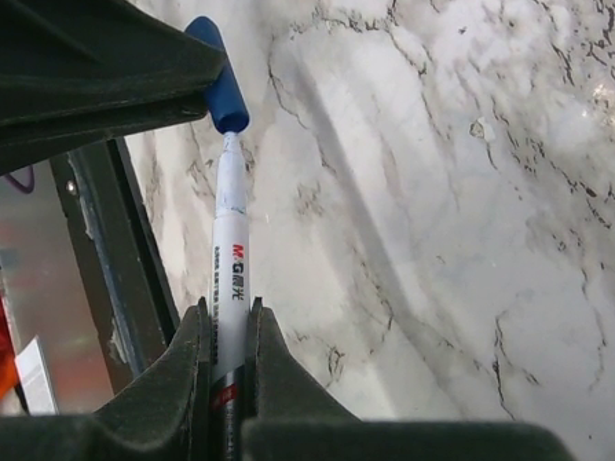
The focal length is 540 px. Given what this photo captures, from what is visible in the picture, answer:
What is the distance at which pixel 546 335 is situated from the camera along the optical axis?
14.0 centimetres

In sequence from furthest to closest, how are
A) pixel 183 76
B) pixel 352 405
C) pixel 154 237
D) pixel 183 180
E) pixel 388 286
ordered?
pixel 154 237 → pixel 183 180 → pixel 352 405 → pixel 388 286 → pixel 183 76

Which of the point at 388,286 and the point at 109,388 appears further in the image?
the point at 109,388

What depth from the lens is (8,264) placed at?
0.702 meters

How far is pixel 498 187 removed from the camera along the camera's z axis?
145 millimetres

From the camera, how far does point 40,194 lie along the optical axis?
1.670 feet

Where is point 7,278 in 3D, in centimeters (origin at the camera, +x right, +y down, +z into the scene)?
(-42.0, 6.7, 71.8)

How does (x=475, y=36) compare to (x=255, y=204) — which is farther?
(x=255, y=204)

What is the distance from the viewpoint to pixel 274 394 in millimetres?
83

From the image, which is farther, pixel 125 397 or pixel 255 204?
pixel 255 204

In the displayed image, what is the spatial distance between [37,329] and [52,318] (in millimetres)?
87

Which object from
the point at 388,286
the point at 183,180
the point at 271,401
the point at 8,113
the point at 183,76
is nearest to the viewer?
the point at 271,401

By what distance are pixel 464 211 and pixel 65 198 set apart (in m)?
0.380

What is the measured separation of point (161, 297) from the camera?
34.3cm

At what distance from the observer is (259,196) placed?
0.228 metres

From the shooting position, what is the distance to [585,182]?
128 mm

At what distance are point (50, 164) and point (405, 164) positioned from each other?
39.6 centimetres

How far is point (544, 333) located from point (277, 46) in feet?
0.443

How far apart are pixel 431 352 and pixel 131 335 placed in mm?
265

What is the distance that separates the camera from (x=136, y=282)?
0.356 meters

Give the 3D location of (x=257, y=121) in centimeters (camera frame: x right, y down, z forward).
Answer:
(-2.0, -4.4, 22.1)

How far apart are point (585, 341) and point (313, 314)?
10.1 centimetres

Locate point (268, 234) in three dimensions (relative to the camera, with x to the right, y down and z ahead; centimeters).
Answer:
(-1.6, 0.2, 22.7)
